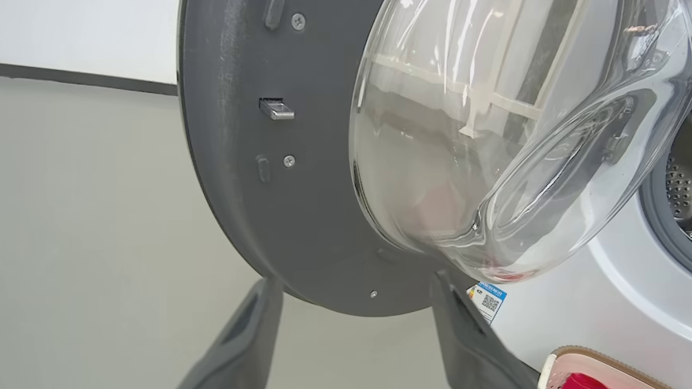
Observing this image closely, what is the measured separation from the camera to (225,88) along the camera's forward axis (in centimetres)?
17.8

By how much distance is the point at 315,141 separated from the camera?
0.702 ft

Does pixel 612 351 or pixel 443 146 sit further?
pixel 612 351

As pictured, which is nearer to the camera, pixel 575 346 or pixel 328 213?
pixel 328 213

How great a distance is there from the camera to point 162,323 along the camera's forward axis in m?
0.56

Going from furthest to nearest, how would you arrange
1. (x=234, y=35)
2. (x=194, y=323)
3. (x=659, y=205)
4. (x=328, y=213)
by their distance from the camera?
(x=194, y=323), (x=659, y=205), (x=328, y=213), (x=234, y=35)

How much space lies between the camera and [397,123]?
0.686 feet

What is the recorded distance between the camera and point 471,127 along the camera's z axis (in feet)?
0.65

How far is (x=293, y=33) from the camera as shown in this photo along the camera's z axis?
183 mm

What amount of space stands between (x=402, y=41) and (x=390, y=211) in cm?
10.0

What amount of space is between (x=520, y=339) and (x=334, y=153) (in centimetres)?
55.1

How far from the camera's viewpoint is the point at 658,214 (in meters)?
0.45

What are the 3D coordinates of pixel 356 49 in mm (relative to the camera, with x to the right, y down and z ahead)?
(5, -73, 199)

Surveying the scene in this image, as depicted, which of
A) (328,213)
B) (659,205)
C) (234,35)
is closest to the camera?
(234,35)

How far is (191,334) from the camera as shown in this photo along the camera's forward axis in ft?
1.83

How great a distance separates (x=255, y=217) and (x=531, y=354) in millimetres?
577

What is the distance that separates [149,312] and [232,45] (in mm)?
524

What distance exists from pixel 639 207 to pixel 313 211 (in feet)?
1.46

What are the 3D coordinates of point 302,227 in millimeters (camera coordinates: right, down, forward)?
(-26, 21, 237)

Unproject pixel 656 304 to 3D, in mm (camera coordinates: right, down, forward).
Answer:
(409, 145, 473)

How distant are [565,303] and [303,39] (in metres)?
0.55

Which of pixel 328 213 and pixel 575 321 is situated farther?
pixel 575 321

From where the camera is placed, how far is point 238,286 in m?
0.65
